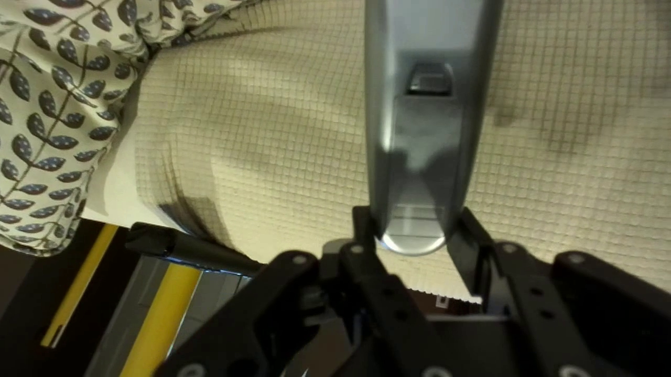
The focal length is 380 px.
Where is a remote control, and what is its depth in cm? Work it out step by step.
Pixel: (427, 125)
Endpoints: (366, 127), (480, 127)
Apparent size = 480 - 366 = 114 px
Physical size ≈ 3.7 cm
Distance from the camera = focal length * physical size / apparent size = 380 * 3.7 / 114 = 12.3 cm
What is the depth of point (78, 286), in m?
1.984
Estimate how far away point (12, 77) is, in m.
0.264
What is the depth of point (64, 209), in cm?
33.6
